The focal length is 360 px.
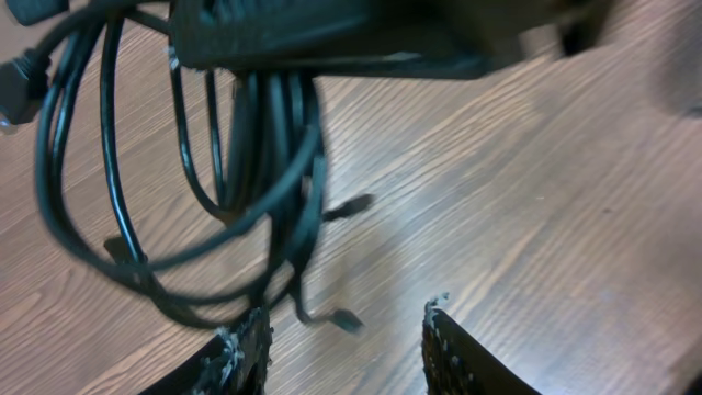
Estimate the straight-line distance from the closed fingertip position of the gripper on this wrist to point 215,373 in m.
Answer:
0.041

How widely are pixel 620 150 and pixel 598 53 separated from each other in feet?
0.451

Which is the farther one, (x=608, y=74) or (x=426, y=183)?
(x=608, y=74)

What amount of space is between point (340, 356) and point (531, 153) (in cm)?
31.8

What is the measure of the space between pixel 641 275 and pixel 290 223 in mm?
440

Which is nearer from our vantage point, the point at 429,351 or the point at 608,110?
the point at 429,351

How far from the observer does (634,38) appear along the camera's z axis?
18.22 inches

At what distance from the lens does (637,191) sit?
1.335 feet

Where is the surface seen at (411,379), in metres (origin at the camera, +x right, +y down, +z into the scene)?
(0.061, 0.184, 0.361)

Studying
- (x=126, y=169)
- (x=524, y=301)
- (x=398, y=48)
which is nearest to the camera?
(x=398, y=48)

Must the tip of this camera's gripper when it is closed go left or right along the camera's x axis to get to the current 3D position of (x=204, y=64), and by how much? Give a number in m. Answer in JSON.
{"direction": "left", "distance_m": 0.040}

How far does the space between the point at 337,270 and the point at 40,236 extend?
1.158 feet

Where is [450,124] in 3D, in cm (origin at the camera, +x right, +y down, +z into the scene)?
(12.0, -9.0, 43.7)

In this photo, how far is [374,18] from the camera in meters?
0.060

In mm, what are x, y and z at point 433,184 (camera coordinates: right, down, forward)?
(95, -15, 417)

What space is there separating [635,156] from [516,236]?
0.180 m

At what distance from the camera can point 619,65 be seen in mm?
453

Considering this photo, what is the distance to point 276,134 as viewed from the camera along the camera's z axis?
9.6 centimetres

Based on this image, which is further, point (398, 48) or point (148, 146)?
point (148, 146)

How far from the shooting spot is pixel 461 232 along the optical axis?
0.400 meters

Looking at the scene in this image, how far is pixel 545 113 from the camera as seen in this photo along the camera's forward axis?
437 mm

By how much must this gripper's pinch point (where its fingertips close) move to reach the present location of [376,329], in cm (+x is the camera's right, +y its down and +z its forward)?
(2.7, 10.5, 27.9)

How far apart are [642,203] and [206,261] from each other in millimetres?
499

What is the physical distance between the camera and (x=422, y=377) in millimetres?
360

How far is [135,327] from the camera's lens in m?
0.383

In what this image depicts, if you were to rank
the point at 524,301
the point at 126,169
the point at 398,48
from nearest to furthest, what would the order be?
the point at 398,48 < the point at 524,301 < the point at 126,169

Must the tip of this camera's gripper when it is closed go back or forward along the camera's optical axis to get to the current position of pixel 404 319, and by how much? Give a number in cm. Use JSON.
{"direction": "forward", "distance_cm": 28.1}
